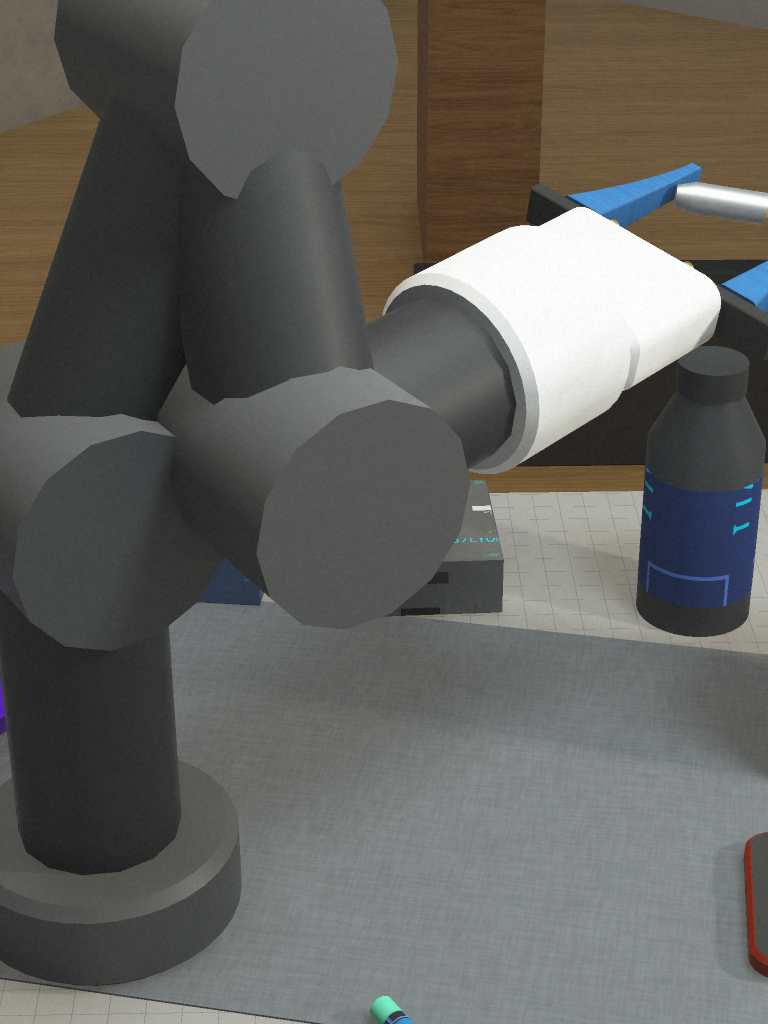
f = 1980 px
**Question:** What's the distance from my viewpoint to the bottle seen at (701, 499)? Reply in plain English.
**Answer:** The camera is separated from the bottle seen at (701, 499) by 83.7 centimetres.

**Question:** The point at (57, 355) — depth? Reply in plain English.
**Answer:** Measured from the camera, the point at (57, 355) is 60.0 centimetres away.

**Question:** The bottle seen at (701, 499) and the point at (541, 205): distance? Reply in plain English.
**Answer:** In the real scene, the bottle seen at (701, 499) and the point at (541, 205) are separated by 16.7 centimetres, point to point.

**Question:** Figure out whether the point at (86, 899) or the point at (650, 151) is nearer the camera. Reply in plain English.
**Answer:** Weighing the point at (650, 151) against the point at (86, 899) for camera distance, the nearer is the point at (86, 899).

**Question:** Quick one: depth of the point at (125, 911)? Reply in plain English.
**Answer:** The point at (125, 911) has a depth from the camera of 66.3 centimetres.

**Question:** Is the point at (190, 26) farther from the camera than the point at (541, 205), or is it the other way around? Reply in plain English.
**Answer:** Between the point at (190, 26) and the point at (541, 205), the greater distance from the camera belongs to the point at (541, 205).

